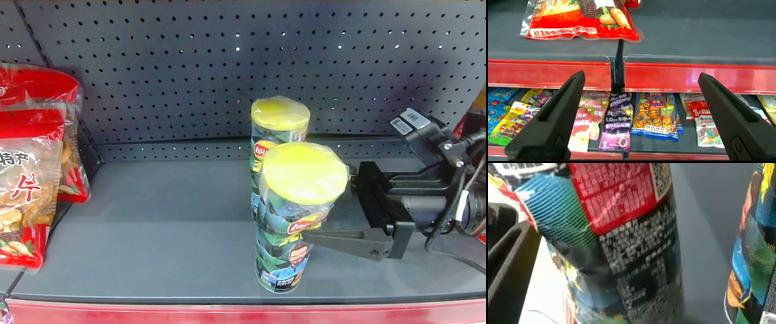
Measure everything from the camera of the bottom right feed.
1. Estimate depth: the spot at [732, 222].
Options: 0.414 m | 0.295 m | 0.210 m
0.295 m
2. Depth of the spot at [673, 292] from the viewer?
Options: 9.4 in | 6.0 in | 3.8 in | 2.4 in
6.0 in
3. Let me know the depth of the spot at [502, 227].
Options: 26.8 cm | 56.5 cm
56.5 cm
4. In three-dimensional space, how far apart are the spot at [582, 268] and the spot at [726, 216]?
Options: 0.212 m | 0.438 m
0.212 m
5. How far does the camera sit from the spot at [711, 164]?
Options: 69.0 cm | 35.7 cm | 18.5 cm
35.7 cm
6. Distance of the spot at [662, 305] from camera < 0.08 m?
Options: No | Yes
No
